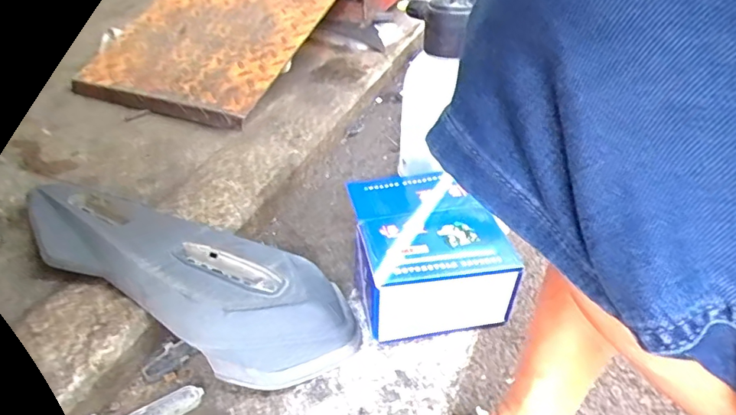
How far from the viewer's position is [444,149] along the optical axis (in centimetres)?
21.9

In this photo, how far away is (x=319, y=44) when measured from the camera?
108.5 cm

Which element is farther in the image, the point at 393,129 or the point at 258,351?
the point at 393,129

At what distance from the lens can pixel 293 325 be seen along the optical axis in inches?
21.21

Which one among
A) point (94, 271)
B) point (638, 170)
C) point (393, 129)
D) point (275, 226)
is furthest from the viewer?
point (393, 129)

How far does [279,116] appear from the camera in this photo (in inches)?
34.71

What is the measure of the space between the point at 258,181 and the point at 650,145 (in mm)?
625

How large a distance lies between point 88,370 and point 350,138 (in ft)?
1.842

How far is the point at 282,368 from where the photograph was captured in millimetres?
519

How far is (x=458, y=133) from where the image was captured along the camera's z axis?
0.213m

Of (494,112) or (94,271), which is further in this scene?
(94,271)

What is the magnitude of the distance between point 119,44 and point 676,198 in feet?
3.508

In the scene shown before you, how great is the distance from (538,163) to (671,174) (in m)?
0.042

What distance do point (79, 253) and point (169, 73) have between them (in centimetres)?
44.4

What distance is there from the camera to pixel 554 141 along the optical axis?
18.4 centimetres

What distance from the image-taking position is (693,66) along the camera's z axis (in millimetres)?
153

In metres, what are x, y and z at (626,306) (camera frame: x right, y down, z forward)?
(0.086, 0.033, 0.175)

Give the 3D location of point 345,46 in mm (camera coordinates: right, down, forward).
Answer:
(-49, -349, 1146)

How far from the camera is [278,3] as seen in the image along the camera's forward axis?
1.017 m

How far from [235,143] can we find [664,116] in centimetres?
71.6

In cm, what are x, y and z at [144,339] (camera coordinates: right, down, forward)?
(-22.8, 13.5, 54.1)

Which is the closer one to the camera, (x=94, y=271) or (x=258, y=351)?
(x=258, y=351)

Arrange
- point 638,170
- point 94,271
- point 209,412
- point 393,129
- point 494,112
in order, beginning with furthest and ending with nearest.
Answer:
point 393,129 > point 94,271 > point 209,412 > point 494,112 > point 638,170
